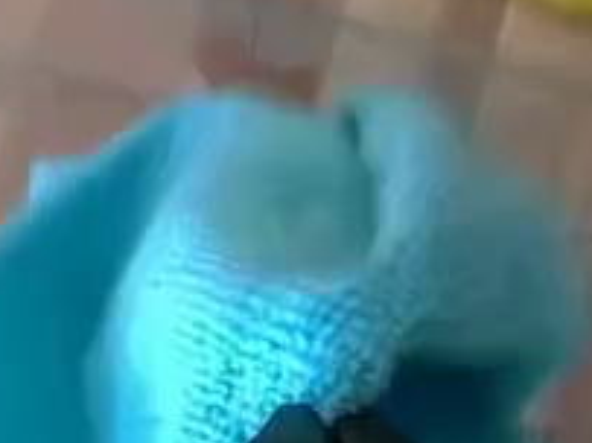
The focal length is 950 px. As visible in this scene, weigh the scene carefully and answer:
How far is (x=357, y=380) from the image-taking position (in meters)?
0.11

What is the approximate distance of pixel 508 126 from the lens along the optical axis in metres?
0.27

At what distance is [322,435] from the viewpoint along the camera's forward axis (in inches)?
3.69

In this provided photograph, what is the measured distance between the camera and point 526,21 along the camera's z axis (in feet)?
0.91
